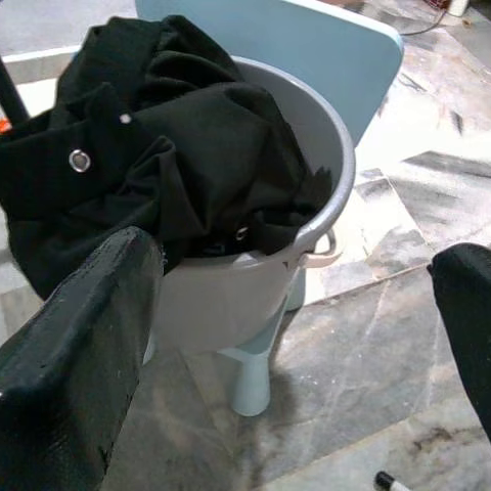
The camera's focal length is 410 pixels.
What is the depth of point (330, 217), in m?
0.397
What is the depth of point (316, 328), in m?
0.953
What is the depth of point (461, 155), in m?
1.322
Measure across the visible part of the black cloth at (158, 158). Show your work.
True span ≈ 24.9 cm
Edges: (17, 261), (257, 87)
Apparent span = sqrt((257 - 17)^2 + (261 - 87)^2) = 296 px
